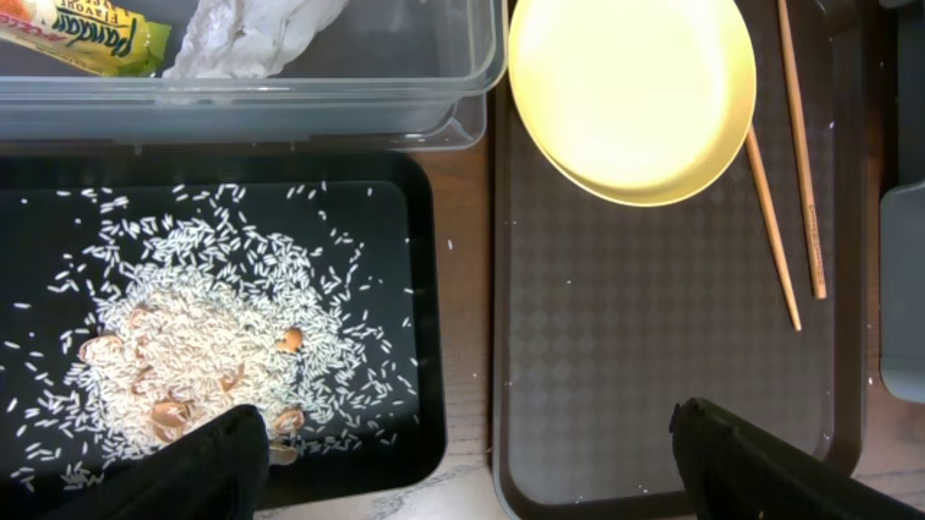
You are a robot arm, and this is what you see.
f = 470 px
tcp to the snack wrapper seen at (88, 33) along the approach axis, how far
Approx. 20.0 centimetres.
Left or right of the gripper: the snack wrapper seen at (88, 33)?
My answer: left.
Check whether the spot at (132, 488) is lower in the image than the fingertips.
Yes.
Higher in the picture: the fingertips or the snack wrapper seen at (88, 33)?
The snack wrapper seen at (88, 33) is higher in the picture.
